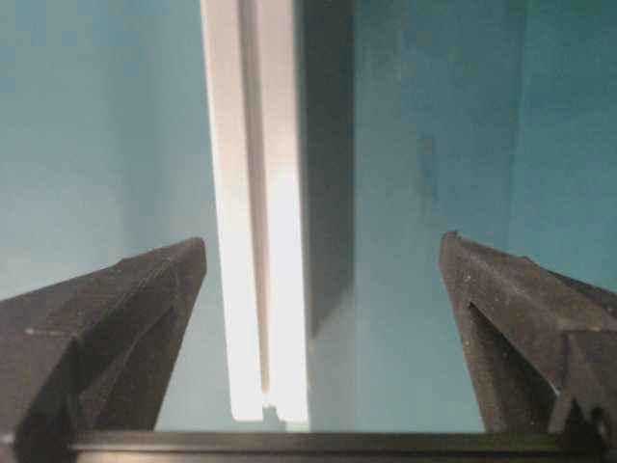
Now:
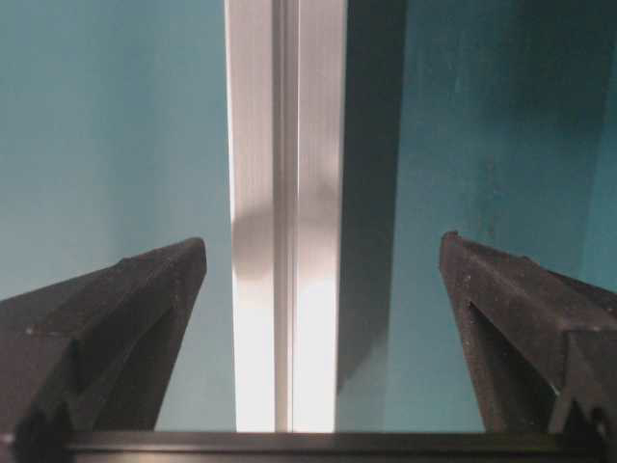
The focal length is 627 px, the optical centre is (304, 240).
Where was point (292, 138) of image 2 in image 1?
[258, 120]
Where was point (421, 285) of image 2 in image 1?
[379, 241]
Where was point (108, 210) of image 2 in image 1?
[117, 187]
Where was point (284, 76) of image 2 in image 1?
[249, 72]
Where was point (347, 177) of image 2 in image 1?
[313, 153]
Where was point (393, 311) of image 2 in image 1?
[357, 264]
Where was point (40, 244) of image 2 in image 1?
[61, 217]
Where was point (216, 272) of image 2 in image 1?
[208, 236]
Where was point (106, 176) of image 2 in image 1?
[114, 158]
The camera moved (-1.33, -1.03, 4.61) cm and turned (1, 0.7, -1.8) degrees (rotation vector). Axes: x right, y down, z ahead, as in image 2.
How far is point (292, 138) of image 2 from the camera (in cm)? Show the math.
Same point in image 1: (258, 120)
Lens distortion: small
Corrected for the turn = (258, 120) rotated by (-1, -0.7, 1.8) degrees = (254, 130)
Parallax in x = 254 - 292 = -38 px
Pixels from centre = 254 - 304 = -50 px
Depth = (focal length * move right - pixels from centre * move ahead) / parallax = (627 * (-1.33) - (-50) * 4.61) / (-38) = (-833.91 - (-230.5)) / (-38) = -603.41 / (-38) = 15.9 cm
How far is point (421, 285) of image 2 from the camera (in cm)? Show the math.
Same point in image 1: (379, 241)
Lens distortion: small
Corrected for the turn = (379, 241) rotated by (-1, -0.7, 1.8) degrees = (371, 254)
Parallax in x = 371 - 421 = -50 px
Pixels from centre = 371 - 304 = 67 px
Depth = (focal length * move right - pixels from centre * move ahead) / parallax = (627 * (-1.33) - 67 * 4.61) / (-50) = (-833.91 - 308.87) / (-50) = -1142.78 / (-50) = 22.9 cm
